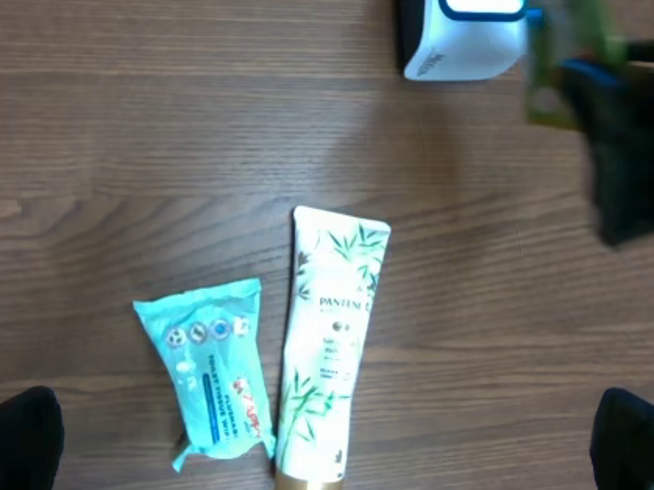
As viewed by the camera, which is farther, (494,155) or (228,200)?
(494,155)

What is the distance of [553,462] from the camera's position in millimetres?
431

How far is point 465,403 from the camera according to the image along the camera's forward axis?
1.360ft

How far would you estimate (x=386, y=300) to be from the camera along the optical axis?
0.401 m

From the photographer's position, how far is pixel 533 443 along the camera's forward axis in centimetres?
42.7

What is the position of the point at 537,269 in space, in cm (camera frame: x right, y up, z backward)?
(17.9, -2.0, -43.3)

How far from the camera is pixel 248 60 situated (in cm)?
38.2

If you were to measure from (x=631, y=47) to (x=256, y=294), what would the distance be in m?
0.268

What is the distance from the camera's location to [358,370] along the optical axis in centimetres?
36.9

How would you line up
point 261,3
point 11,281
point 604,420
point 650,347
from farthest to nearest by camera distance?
point 650,347
point 261,3
point 11,281
point 604,420

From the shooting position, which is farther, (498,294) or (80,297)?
(498,294)

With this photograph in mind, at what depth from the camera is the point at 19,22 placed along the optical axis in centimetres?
34.6

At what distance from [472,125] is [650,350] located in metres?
0.259

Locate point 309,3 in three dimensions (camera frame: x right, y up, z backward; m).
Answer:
(-0.013, 0.189, -0.393)

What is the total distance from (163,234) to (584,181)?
357 millimetres

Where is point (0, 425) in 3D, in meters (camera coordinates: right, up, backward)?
(-0.051, -0.028, -0.079)

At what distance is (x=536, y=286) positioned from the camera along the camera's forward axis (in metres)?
0.432

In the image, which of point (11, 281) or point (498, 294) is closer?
point (11, 281)

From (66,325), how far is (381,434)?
247mm

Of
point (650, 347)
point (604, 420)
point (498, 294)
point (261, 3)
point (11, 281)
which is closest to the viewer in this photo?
point (604, 420)

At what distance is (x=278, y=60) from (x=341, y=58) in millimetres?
50

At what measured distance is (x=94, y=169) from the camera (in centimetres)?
35.5

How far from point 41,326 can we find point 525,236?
0.380 metres
